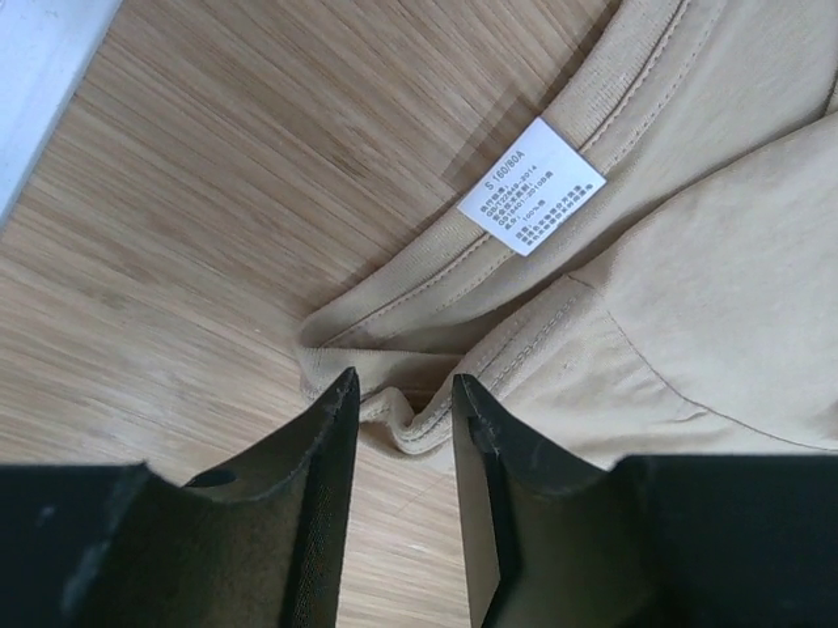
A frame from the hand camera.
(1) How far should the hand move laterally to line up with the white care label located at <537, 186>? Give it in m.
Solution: right: 0.037 metres
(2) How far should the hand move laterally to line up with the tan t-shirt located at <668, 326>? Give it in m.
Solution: right: 0.094 metres
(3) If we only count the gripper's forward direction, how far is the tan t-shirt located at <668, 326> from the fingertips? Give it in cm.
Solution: 3.4 centimetres
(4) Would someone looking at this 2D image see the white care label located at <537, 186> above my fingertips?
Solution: yes
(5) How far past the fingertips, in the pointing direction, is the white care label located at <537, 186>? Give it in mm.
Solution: 40 millimetres
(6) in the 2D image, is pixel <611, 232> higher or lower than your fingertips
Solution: higher
